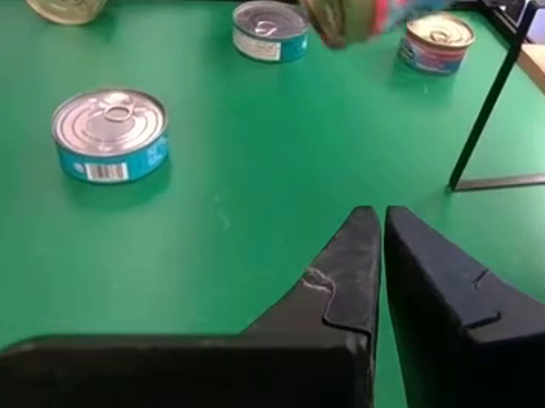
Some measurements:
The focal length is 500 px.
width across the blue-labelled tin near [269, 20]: 7.8 centimeters
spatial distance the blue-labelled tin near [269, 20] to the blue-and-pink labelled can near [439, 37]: 19.5 centimeters
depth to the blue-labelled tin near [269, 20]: 55.9 centimeters
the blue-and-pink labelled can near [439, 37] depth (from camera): 57.6 centimeters
